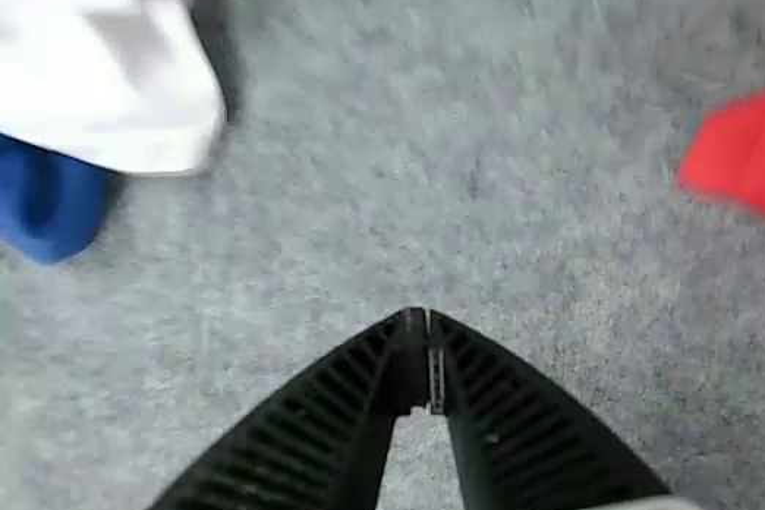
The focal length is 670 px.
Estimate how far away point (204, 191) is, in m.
0.222
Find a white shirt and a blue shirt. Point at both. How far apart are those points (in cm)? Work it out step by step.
White shirt: at (88, 22), depth ~ 17.7 cm
Blue shirt: at (52, 205), depth ~ 20.7 cm
Gap across the image ~ 5.5 cm
Depth gap = 20.7 - 17.7 = 3.0 cm
Total distance = sqrt(gap across the image**2 + depth gap**2) = sqrt(5.5**2 + 3.0**2) = 6.3 cm
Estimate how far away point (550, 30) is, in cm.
20.8
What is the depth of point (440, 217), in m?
0.225
